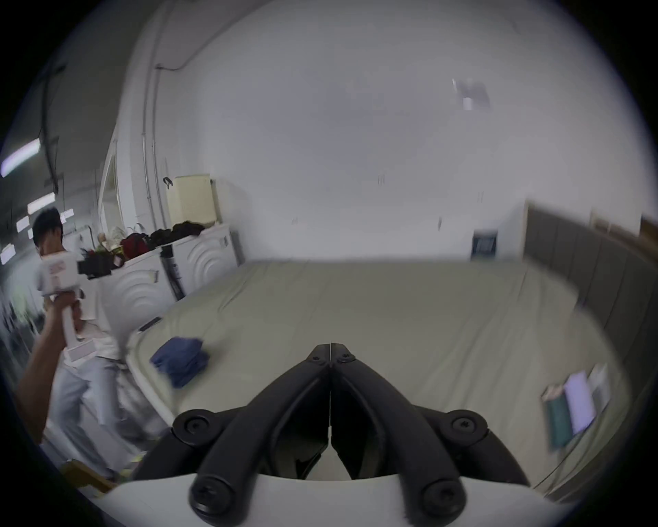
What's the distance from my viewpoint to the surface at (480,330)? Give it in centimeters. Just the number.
44.5
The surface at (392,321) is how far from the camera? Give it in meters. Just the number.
0.592
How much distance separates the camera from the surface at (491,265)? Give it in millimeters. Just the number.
775
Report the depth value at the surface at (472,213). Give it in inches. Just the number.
36.7
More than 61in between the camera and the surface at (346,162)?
no
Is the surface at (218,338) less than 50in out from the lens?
yes
